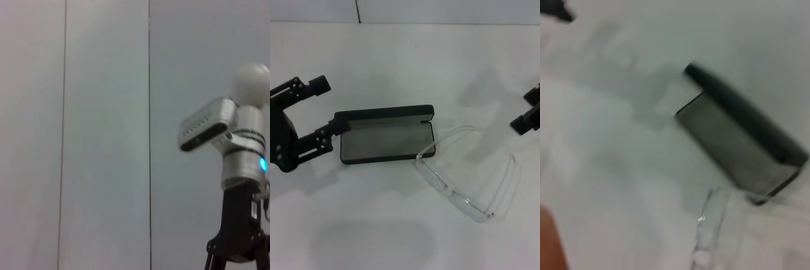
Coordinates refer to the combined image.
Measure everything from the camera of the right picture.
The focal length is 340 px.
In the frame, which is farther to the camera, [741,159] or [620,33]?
[620,33]

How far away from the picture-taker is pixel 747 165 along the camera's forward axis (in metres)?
0.391

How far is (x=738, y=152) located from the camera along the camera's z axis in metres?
0.401

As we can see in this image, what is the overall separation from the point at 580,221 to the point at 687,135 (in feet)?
0.570

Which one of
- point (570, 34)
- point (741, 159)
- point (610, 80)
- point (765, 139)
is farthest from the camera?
point (570, 34)

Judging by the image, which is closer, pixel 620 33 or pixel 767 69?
pixel 767 69

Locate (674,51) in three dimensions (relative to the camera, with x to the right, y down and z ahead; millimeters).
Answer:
(0, -127, 520)

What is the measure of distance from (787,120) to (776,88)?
5.0 centimetres

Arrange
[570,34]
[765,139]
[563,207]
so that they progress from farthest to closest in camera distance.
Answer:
[570,34]
[563,207]
[765,139]

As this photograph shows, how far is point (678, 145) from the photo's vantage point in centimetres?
43.8

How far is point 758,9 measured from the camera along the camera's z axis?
507 millimetres

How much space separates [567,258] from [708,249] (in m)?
0.174

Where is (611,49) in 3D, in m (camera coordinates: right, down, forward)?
(-0.105, -0.141, 0.571)

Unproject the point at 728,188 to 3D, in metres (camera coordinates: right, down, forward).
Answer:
(0.062, 0.062, 0.391)

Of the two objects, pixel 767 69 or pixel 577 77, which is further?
pixel 577 77

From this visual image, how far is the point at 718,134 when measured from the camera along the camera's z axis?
420mm

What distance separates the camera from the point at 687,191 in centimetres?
40.5

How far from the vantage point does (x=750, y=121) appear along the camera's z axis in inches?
13.53

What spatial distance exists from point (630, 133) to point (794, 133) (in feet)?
0.707

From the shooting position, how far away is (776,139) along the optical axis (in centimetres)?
32.7

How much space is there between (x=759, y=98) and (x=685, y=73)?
0.338ft

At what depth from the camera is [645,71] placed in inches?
20.48

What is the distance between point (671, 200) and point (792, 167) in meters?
0.144
